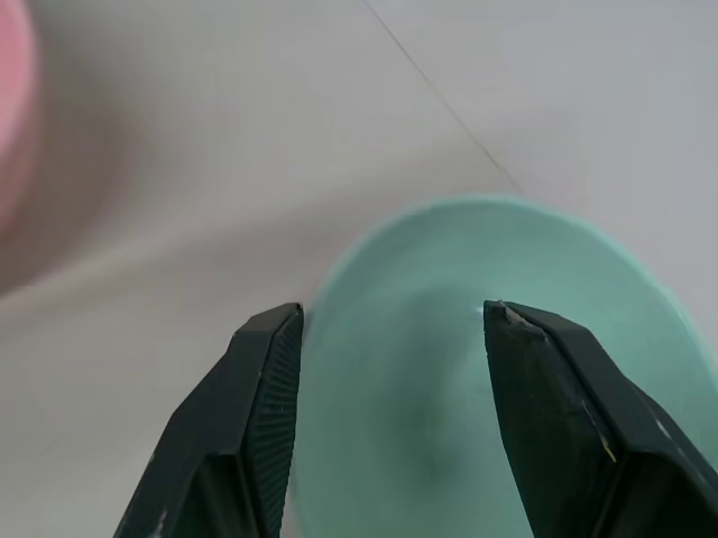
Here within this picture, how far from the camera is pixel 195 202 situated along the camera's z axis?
163mm

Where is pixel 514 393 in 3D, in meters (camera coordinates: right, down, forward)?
(0.030, 0.024, 0.082)

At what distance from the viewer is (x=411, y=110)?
20.5cm

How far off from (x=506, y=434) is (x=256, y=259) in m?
0.104

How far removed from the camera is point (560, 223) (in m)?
0.126

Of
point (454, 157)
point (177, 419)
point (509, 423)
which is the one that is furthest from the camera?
point (454, 157)

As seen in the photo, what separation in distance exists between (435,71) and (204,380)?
0.200 m

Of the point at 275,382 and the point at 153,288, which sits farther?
the point at 153,288

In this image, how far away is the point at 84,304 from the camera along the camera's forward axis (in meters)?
0.141

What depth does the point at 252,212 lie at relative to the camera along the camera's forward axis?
0.544ft

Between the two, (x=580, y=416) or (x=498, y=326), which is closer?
(x=580, y=416)

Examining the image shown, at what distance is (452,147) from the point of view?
0.203m

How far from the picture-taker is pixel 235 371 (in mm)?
68

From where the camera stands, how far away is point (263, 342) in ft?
0.240

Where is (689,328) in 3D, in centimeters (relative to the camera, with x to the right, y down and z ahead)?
(9.9, 1.8, 12.9)

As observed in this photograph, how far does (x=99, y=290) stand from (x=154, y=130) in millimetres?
65

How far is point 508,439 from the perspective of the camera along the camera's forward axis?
0.083 meters

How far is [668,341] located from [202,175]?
164 millimetres

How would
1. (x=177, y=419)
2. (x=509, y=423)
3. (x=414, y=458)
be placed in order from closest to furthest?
(x=177, y=419), (x=509, y=423), (x=414, y=458)

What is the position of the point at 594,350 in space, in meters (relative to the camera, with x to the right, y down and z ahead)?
(0.038, 0.013, 0.069)

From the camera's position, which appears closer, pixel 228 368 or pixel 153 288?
pixel 228 368
